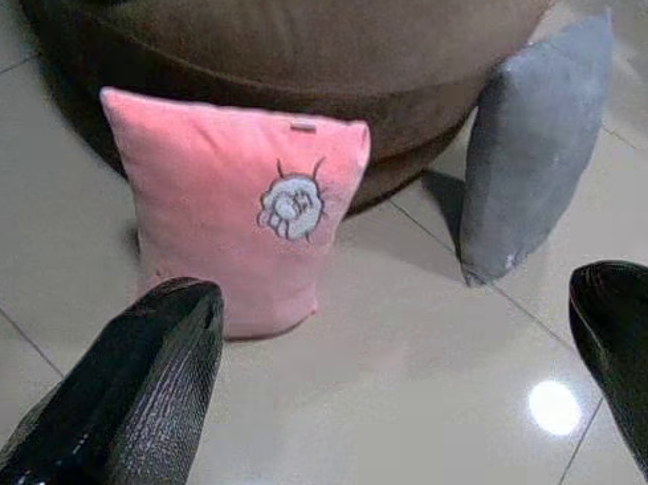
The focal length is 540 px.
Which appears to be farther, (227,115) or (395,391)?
(395,391)

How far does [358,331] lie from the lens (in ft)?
2.702

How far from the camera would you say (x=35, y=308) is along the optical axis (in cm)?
77.2

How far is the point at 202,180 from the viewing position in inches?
21.31

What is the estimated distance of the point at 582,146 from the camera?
2.396ft

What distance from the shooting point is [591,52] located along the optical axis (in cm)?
69.5

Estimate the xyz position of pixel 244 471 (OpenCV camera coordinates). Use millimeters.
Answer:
(-102, 292, 704)

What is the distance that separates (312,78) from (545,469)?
2.066 ft

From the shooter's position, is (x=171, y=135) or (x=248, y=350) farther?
(x=248, y=350)

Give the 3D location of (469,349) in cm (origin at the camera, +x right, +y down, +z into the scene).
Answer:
(22.7, 16.7, 83.8)

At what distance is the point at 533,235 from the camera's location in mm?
829

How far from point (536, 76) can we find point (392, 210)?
0.361m

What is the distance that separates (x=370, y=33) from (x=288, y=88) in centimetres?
11.1

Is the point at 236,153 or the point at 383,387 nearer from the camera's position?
the point at 236,153

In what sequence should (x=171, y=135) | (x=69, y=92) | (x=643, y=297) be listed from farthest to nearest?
(x=69, y=92), (x=171, y=135), (x=643, y=297)

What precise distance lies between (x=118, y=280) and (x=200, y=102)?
13.29 inches

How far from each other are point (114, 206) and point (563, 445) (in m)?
0.779

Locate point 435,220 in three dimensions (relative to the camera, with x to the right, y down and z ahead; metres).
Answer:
(0.196, -0.039, 0.947)

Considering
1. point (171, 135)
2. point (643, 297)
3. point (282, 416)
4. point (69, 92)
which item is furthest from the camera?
point (69, 92)

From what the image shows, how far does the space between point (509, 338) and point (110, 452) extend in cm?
86.7

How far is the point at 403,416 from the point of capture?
2.525 ft

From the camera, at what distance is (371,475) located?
0.724m

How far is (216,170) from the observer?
53.6 centimetres
